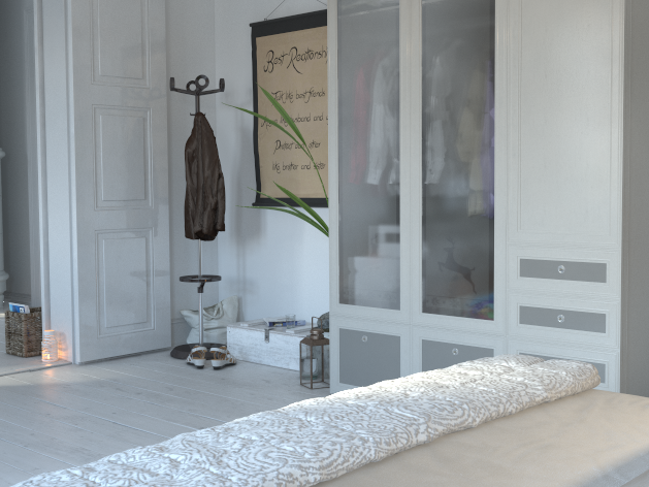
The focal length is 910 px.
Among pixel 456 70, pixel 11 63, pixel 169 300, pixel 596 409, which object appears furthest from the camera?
pixel 11 63

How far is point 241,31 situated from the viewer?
18.9 ft

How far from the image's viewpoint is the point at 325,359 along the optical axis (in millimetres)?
4596

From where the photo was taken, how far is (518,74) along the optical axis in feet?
12.0

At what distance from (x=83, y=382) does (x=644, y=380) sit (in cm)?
275

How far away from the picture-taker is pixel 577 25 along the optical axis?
138 inches

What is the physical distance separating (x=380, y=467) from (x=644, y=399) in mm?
856

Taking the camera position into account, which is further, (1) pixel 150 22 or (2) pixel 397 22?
(2) pixel 397 22

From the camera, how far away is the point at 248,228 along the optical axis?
582cm

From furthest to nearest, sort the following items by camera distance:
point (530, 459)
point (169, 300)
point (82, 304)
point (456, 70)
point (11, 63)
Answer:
1. point (11, 63)
2. point (456, 70)
3. point (169, 300)
4. point (82, 304)
5. point (530, 459)

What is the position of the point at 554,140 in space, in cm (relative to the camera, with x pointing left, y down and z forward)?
(-89, -40, 359)

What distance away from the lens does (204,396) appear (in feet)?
14.5

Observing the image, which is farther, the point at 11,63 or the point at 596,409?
the point at 11,63

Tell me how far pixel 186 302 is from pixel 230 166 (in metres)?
0.92

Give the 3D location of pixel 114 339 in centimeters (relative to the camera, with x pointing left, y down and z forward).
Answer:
(124, 57, 532)

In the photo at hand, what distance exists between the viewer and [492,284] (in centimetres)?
649

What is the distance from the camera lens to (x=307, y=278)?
550cm

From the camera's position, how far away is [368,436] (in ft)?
5.06

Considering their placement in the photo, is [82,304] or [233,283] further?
[233,283]

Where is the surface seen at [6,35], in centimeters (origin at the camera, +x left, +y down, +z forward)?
(277, -181, 783)

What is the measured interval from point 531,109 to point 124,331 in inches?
112

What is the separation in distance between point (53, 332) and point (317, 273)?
1577 mm

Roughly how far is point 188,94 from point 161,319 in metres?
1.43
